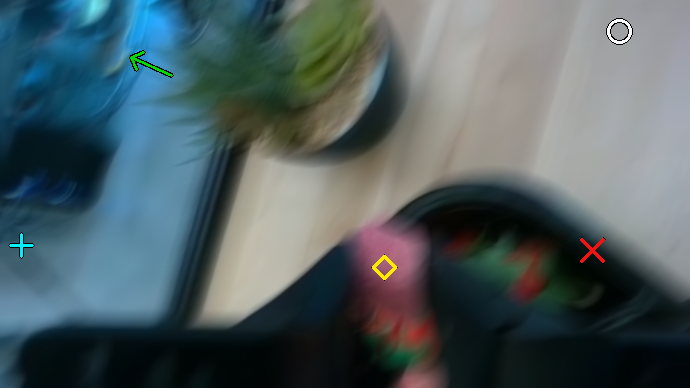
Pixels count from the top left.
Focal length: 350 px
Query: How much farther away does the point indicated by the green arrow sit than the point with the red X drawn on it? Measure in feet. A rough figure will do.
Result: 7
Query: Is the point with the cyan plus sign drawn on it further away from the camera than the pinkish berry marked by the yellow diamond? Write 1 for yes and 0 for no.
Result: 1
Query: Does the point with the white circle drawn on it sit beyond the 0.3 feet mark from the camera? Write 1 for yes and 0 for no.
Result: 1
